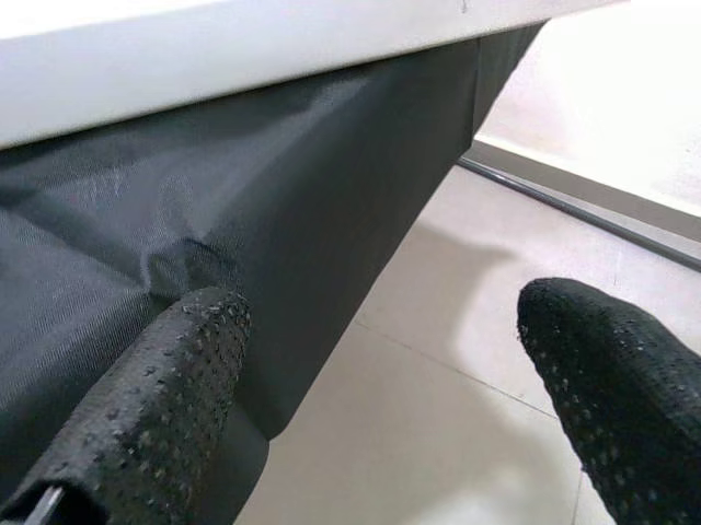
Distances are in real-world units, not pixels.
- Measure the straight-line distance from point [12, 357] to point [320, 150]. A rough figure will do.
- 118 mm
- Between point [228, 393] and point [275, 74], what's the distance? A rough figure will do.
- 140 mm
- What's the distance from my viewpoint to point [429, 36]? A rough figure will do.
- 199 mm
